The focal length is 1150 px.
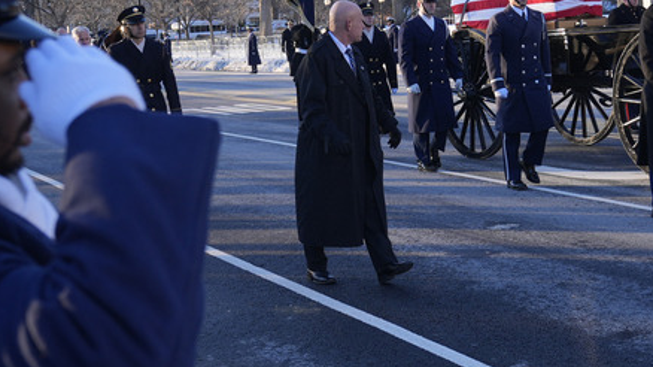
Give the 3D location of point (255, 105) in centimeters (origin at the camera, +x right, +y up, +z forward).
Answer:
(-142, 157, 2325)

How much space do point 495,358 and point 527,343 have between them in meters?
0.29

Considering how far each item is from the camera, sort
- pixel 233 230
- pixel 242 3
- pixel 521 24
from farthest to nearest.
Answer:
1. pixel 242 3
2. pixel 521 24
3. pixel 233 230

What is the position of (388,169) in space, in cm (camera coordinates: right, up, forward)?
(68, 15, 1271)

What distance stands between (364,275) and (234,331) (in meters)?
1.50

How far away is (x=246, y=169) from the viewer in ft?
42.3

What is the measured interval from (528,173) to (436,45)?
2062 millimetres

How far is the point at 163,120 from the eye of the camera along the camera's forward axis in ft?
4.32

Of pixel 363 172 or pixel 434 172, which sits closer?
pixel 363 172

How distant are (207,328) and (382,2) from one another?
73100 mm

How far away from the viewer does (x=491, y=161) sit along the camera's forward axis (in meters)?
13.2

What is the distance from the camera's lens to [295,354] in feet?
19.2

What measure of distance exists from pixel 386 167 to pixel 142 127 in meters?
11.6

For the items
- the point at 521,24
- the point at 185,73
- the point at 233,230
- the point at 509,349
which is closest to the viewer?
the point at 509,349

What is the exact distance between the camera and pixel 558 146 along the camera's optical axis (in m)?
14.1

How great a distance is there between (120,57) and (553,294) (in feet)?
22.0

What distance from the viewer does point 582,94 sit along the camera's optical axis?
1350 centimetres

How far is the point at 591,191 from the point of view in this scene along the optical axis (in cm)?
1057

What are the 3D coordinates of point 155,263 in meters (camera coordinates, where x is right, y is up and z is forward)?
(-0.18, -0.08, 1.22)

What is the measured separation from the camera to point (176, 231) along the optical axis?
4.14 ft

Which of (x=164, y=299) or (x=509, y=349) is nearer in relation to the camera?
(x=164, y=299)

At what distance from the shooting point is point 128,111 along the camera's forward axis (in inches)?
52.0

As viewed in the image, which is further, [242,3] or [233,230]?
[242,3]
